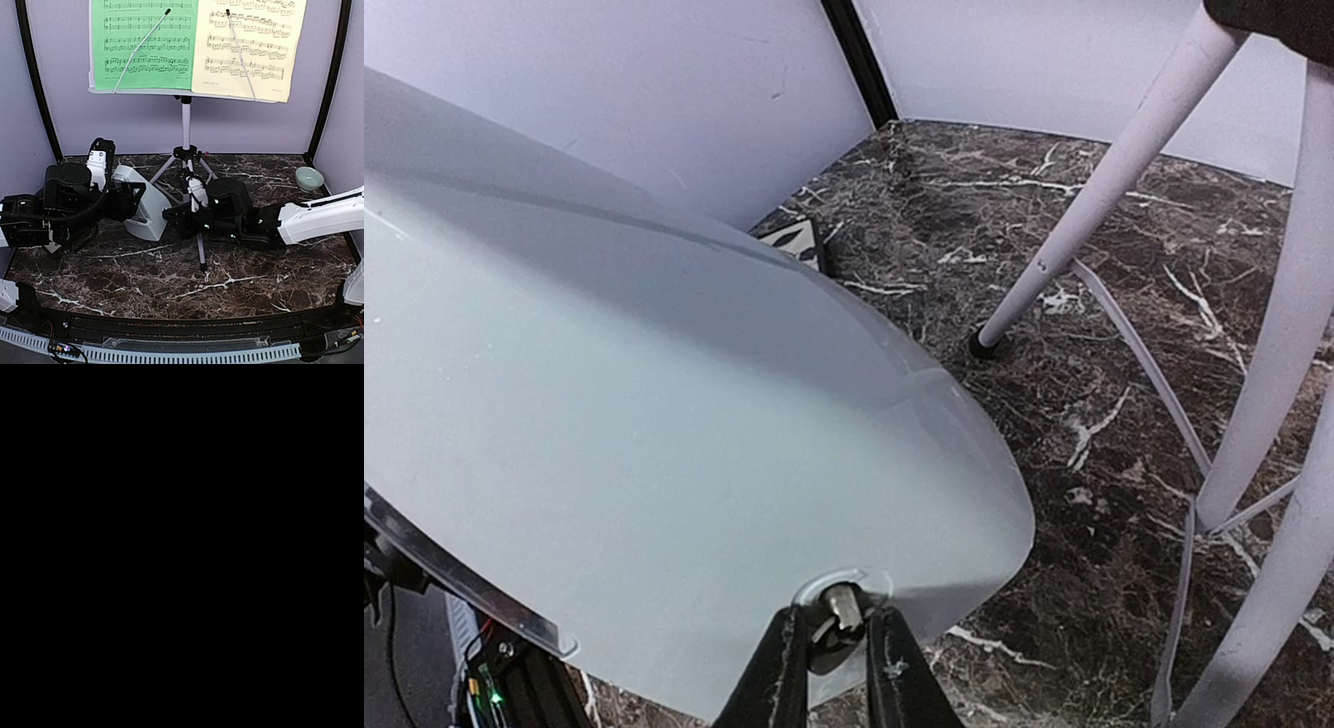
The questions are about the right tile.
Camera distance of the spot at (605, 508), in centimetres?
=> 7.3
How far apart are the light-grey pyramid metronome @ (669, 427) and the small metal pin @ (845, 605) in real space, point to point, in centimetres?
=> 4.7
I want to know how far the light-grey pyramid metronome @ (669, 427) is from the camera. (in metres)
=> 0.070
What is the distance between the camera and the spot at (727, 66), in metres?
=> 0.571
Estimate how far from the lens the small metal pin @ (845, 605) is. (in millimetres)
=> 88
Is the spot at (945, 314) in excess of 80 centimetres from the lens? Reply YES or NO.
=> NO
